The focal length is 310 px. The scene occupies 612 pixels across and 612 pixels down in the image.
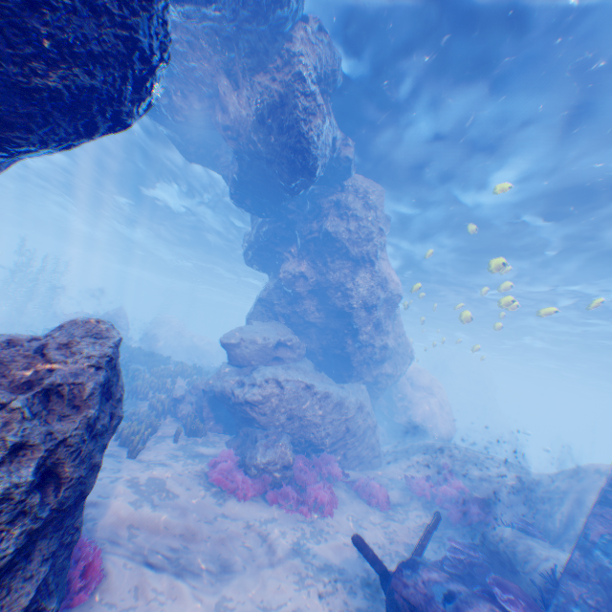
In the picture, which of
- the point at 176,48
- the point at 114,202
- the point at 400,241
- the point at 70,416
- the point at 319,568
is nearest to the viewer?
the point at 70,416

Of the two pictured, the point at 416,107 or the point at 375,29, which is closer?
the point at 375,29

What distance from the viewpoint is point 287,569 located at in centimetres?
688

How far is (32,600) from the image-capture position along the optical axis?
118 inches

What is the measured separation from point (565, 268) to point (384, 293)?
10925 millimetres

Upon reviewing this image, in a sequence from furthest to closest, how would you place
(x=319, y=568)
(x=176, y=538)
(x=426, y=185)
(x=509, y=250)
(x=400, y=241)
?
1. (x=400, y=241)
2. (x=509, y=250)
3. (x=426, y=185)
4. (x=319, y=568)
5. (x=176, y=538)

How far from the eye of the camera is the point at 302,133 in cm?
830

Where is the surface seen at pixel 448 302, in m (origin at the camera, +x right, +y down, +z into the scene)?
(12.80, -0.30, 27.58)

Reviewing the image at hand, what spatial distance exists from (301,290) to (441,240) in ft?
29.8

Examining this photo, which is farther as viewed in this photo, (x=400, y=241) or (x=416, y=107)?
(x=400, y=241)

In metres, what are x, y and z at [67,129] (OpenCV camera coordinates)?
(-2.81, -2.08, 3.60)

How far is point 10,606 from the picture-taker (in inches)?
110

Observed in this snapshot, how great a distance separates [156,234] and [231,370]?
24.4 metres

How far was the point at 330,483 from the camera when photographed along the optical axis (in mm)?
11258

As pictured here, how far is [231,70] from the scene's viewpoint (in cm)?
846

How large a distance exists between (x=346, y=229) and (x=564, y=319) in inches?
869

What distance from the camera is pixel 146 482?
7793 millimetres

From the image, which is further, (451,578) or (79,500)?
(451,578)

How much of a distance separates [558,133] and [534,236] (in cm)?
659

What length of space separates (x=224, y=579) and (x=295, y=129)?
10.5 meters

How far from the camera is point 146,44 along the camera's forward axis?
11.6 ft

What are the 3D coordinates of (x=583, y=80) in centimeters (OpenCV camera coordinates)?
(727, -589, 801)

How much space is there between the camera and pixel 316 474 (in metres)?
11.4
